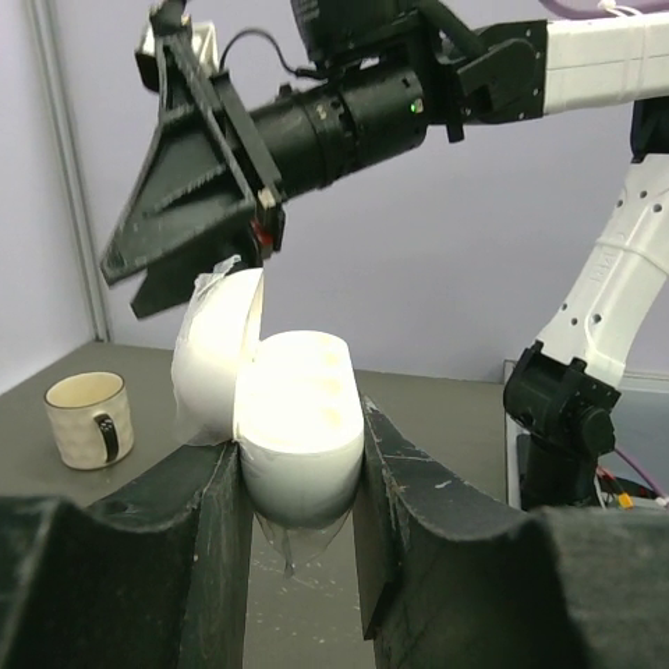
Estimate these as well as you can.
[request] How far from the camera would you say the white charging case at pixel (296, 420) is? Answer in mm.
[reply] 105 millimeters
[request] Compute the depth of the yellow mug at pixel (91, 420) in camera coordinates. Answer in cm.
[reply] 59.0 centimeters
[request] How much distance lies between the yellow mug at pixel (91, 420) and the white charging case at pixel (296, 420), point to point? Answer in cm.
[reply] 54.0 centimeters
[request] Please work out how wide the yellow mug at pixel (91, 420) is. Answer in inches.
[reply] 3.4 inches
